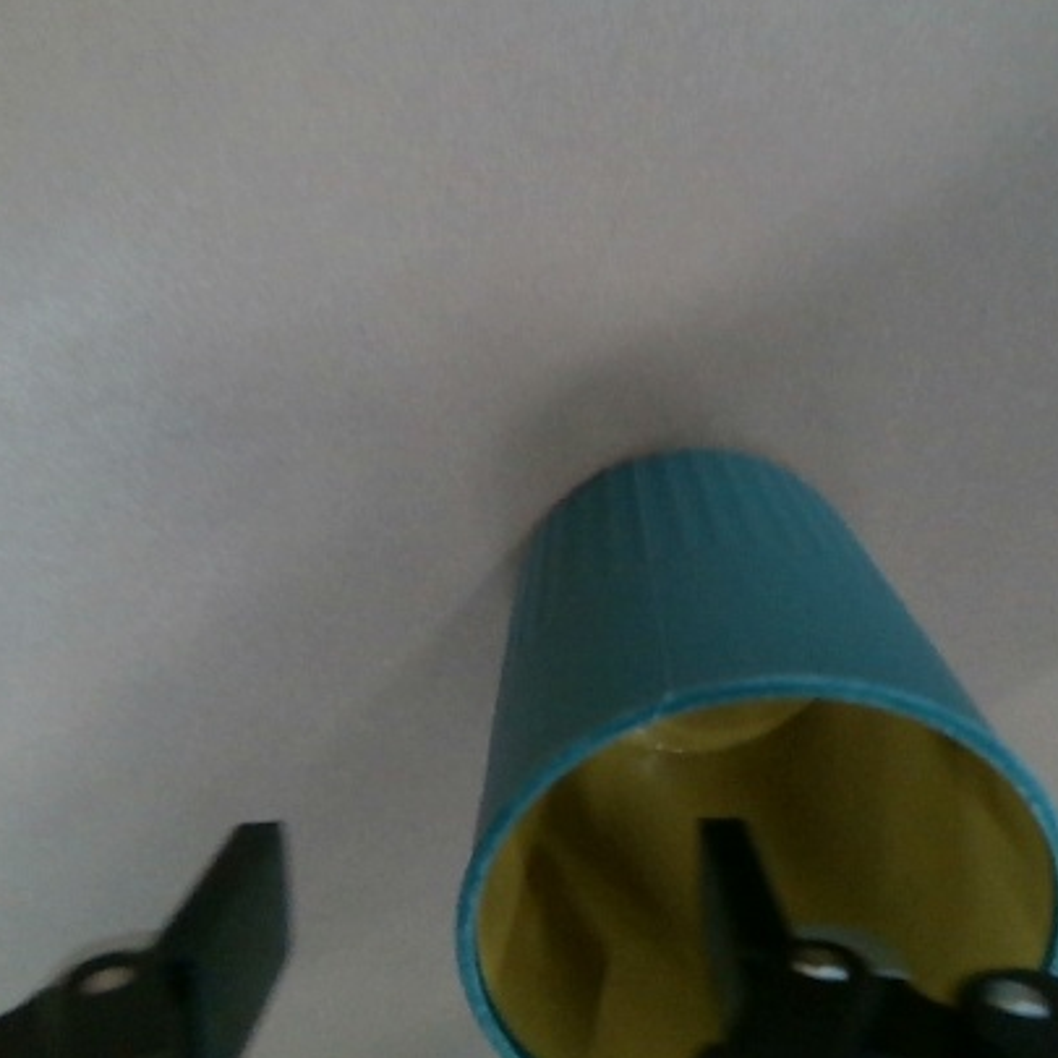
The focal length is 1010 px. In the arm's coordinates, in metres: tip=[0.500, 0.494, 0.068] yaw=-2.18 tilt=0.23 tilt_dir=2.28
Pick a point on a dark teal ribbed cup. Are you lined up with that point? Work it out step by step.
Dark teal ribbed cup: pixel (706, 596)
Spot straight below the gripper: (491, 860)
Offset right in the picture ≈ 0.032 m
Offset up in the picture ≈ 0.049 m
Picture right, in the arm's axes = (cos(yaw), sin(yaw)) = (cos(-2.18), sin(-2.18)) = (-0.572, -0.820)
Picture up, in the arm's axes = (-sin(yaw), cos(yaw)) = (0.820, -0.572)
Move = offset right × picture right + offset up × picture up = 0.032 × (-0.572, -0.820) + 0.049 × (0.820, -0.572) = (0.022, -0.054) m
Goal = tip + move = (0.500, 0.494) + (0.022, -0.054) = (0.522, 0.440) m
Distance to move = √(0.022² + (-0.054)²) = 0.058 m
Lined up (within 0.02 m)? 0.058 ≥ 0.02, so no
